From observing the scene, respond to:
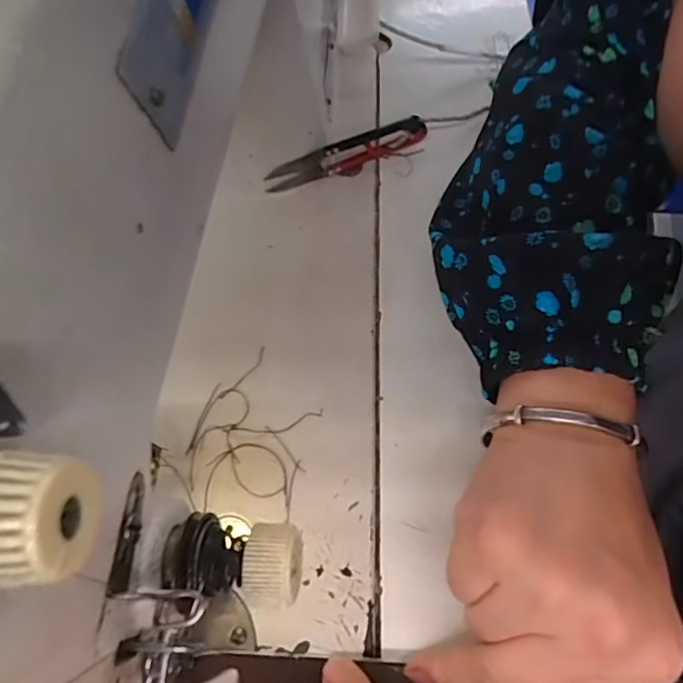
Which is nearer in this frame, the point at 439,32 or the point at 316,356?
the point at 316,356

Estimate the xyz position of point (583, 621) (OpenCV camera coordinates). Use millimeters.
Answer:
(74, 86, 166)

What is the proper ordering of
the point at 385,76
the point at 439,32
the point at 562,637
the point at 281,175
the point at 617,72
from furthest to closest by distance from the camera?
the point at 439,32 > the point at 385,76 > the point at 281,175 > the point at 617,72 > the point at 562,637

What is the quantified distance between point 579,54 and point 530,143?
0.176 ft

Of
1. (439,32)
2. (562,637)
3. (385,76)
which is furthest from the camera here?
(439,32)

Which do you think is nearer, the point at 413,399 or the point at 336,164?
the point at 413,399

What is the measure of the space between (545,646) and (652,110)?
23.5 centimetres

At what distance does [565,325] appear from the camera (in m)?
0.219

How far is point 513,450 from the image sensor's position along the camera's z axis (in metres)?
0.210

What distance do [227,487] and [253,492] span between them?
1.4cm

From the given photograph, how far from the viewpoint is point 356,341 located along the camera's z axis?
0.305 meters

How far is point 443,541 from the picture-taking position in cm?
25.3

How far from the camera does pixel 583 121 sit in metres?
0.247

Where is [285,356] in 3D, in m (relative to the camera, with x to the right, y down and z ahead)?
(-0.031, 0.009, 0.305)

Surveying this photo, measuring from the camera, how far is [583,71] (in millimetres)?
258

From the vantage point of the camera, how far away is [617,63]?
0.839 feet

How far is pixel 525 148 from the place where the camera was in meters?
0.259

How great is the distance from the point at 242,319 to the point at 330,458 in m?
0.099

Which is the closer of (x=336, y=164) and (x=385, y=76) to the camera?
(x=336, y=164)

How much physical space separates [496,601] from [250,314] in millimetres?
201

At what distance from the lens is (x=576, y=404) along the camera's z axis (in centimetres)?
21.2

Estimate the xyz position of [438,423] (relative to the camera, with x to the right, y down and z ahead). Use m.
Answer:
(0.049, 0.042, 0.274)

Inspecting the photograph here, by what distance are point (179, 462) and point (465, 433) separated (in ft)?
0.486
